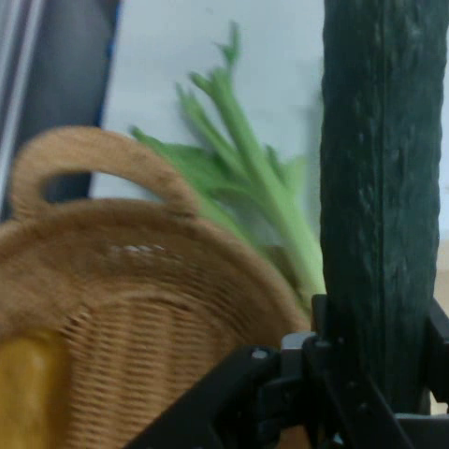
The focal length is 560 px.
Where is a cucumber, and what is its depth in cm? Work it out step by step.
Position in the image: (383, 188)
Edge pixels: (321, 200), (438, 206)
Apparent span = √((438 − 321)² + (206 − 200)²) = 117 px
Physical span ≈ 3.0 cm
Depth = focal length × physical span / apparent span = 560 × 3.0 / 117 = 14.4 cm
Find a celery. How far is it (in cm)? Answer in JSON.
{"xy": [253, 178], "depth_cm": 38.6}
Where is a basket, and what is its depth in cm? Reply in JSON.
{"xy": [140, 308], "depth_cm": 37.8}
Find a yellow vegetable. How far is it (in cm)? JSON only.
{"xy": [14, 392], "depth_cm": 32.1}
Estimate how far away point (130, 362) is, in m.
0.368
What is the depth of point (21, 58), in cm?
46.0
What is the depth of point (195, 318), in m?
0.370
